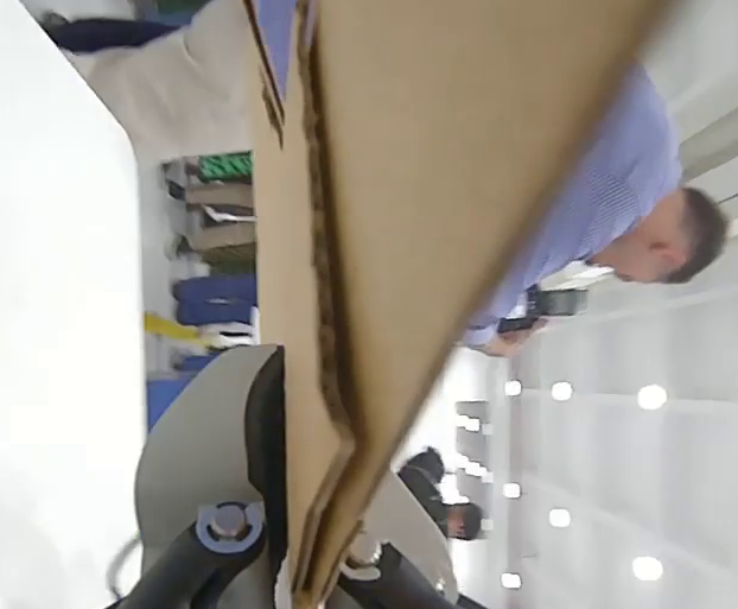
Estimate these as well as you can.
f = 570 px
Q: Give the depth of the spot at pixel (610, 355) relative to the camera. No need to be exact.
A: 6.7 metres
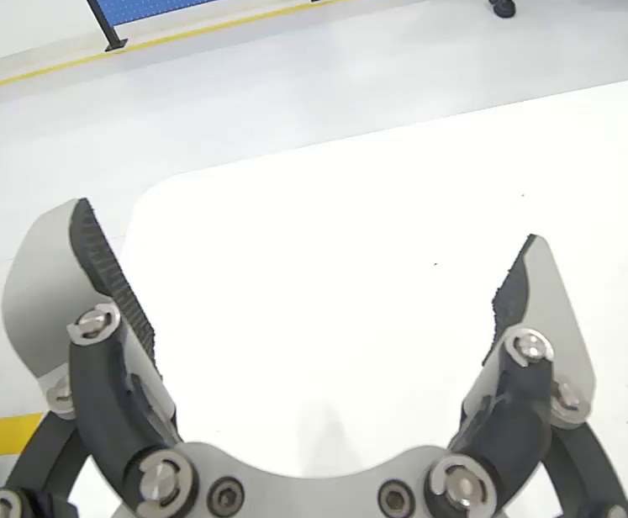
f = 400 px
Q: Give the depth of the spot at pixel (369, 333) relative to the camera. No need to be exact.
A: 0.3 metres
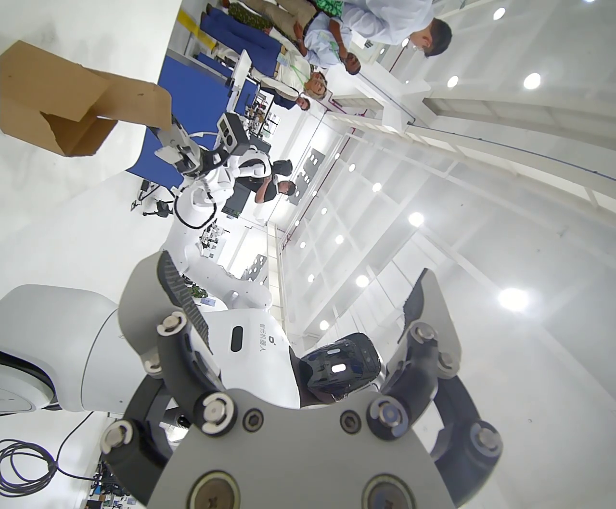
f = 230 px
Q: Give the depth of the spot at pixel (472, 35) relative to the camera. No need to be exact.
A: 4.2 metres
